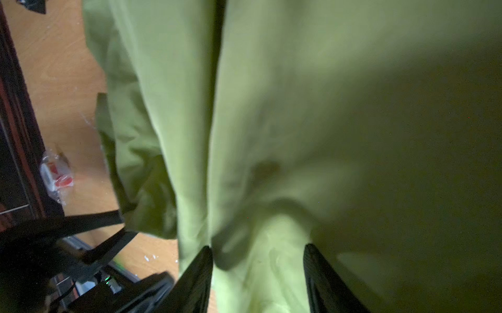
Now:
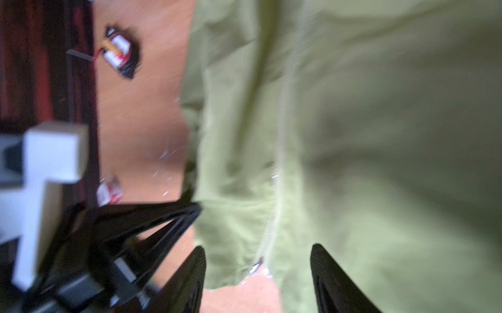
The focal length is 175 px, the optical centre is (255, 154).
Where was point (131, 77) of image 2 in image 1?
[43, 12]
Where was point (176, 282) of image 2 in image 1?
on the gripper
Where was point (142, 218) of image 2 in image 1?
moved
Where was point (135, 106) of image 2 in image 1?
[58, 54]
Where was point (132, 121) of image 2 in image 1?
[60, 78]
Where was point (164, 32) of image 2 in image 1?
out of view
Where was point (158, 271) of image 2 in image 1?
[125, 258]
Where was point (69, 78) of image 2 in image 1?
out of view
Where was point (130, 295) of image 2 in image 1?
moved
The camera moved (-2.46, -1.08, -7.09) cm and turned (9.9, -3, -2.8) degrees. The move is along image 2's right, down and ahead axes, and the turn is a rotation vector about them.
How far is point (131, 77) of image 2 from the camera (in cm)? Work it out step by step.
Match in image 1: (43, 12)
Lens distortion: small, but non-square pixels can throw off triangulation
Depth by eye ≈ 38.2 cm
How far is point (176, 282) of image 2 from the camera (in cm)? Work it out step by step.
Match in image 1: it moves with the camera, so can't triangulate
Depth by eye ≈ 6.9 cm
